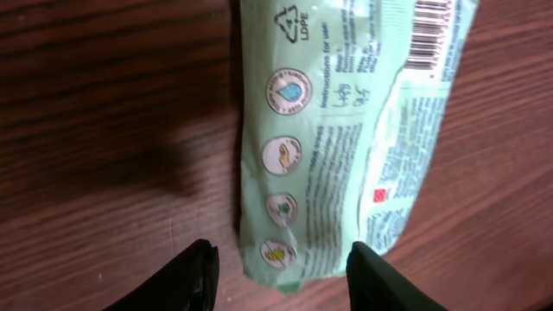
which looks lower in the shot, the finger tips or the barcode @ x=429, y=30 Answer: the finger tips
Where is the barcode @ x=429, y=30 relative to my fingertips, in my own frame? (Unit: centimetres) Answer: 4.7 centimetres to the right, 6.9 centimetres up, 2.1 centimetres forward
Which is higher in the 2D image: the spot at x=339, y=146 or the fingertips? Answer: the spot at x=339, y=146
